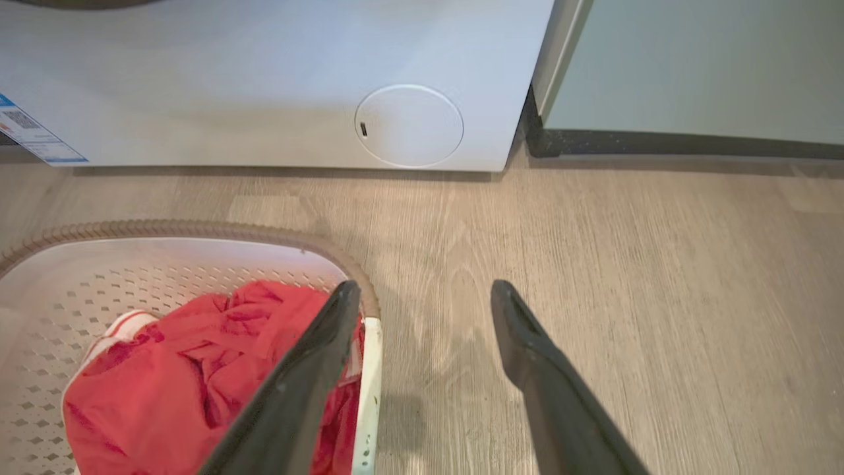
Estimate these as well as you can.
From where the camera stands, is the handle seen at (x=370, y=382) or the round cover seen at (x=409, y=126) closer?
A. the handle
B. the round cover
A.
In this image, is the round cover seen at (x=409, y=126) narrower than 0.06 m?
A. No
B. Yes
A.
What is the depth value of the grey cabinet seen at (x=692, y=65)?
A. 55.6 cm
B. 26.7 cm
B.
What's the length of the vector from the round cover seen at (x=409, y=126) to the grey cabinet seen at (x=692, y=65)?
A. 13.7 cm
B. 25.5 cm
B.
